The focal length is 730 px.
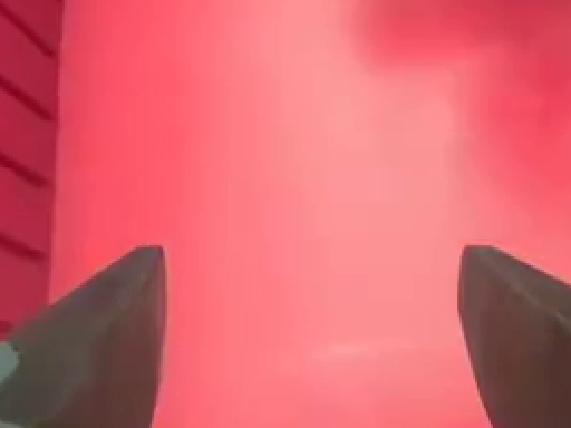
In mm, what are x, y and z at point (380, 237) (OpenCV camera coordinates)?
(33, 8, 257)

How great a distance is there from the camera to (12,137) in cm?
26.9

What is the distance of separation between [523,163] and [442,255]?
0.140 feet

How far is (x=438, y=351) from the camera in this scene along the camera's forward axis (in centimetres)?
24.3

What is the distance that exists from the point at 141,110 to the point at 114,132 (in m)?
0.01

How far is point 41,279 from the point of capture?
0.28 m

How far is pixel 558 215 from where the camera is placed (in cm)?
24.6

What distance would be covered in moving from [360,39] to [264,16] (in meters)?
0.04

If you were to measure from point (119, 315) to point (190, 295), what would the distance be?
187mm

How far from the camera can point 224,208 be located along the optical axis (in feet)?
0.90

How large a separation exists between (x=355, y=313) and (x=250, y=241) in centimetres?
4.6

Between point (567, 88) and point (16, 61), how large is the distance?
208 mm

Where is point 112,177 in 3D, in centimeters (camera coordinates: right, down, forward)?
(-7.0, -1.5, 28.8)

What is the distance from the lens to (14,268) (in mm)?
258

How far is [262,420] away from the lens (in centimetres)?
24.8

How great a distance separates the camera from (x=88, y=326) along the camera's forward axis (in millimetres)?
76

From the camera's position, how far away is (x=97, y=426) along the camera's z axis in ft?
0.24

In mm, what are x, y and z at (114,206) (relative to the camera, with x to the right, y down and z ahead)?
(-67, -3, 283)
